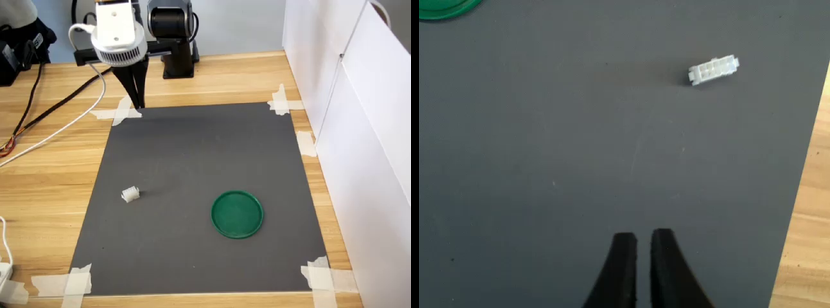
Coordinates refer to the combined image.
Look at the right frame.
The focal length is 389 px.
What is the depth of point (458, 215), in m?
0.270
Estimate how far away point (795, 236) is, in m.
0.276
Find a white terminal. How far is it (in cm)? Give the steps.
Position in the image: (712, 70)
Edges: (688, 77), (738, 61)
Size in the image = √((738 - 688)² + (77 - 61)²) = 52 px
True size ≈ 3.1 cm
Distance = focal length · true size / size in the image = 389 · 3.1 / 52 = 23.2 cm
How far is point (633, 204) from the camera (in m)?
0.271
